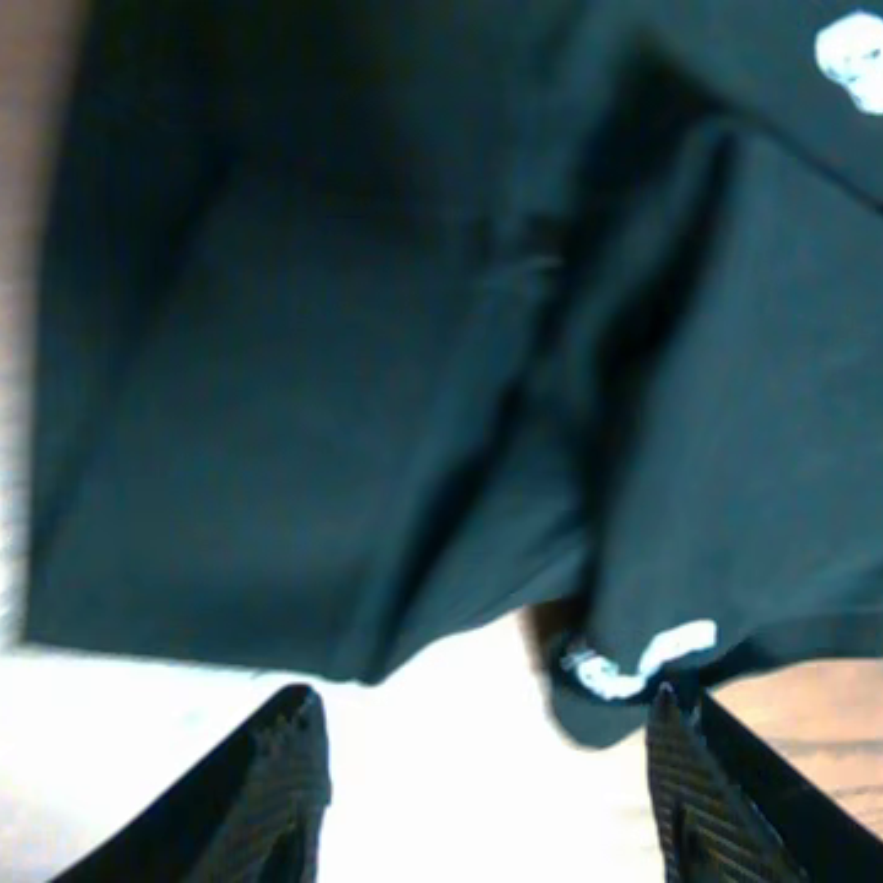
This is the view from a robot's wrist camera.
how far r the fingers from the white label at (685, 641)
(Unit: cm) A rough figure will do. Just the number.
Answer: 11
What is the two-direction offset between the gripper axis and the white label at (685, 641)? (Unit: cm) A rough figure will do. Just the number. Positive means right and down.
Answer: (5, 6)
